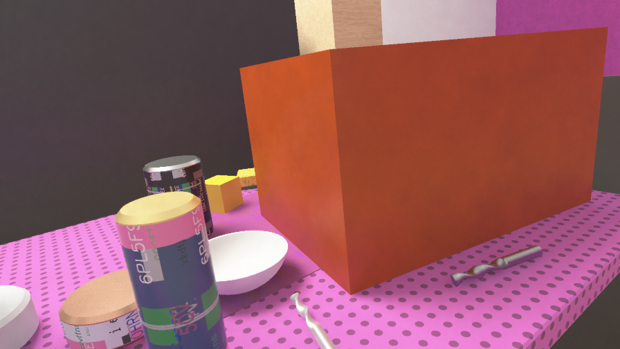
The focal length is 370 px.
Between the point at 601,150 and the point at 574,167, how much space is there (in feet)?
0.848

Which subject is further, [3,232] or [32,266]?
[3,232]

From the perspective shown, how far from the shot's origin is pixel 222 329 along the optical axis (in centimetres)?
26.7

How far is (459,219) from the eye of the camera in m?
0.395

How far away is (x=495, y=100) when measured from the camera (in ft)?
1.262

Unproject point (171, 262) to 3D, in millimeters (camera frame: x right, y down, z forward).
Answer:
(-85, 53, 228)

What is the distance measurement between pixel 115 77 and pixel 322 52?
65.1 centimetres

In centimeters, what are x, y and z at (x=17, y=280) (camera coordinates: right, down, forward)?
(-35.5, 12.8, 45.3)

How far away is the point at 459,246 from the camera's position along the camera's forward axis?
0.403 m

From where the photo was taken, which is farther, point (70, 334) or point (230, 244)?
point (230, 244)

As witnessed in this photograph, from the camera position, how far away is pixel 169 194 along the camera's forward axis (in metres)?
0.258

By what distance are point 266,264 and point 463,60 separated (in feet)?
0.948

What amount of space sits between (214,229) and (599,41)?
1.790ft

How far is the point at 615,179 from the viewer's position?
0.648 metres

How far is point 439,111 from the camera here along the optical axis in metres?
0.354

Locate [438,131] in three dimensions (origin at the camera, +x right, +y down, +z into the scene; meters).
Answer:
(0.123, -0.042, 0.358)

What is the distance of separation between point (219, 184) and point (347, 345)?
367 millimetres

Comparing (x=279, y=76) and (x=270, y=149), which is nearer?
(x=279, y=76)

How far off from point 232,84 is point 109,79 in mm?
279

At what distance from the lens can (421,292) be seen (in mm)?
344

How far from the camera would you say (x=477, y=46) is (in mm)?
359

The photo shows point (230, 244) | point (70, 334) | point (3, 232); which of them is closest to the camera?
point (70, 334)

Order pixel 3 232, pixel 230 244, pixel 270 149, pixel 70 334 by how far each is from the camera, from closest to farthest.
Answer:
pixel 70 334 < pixel 230 244 < pixel 270 149 < pixel 3 232
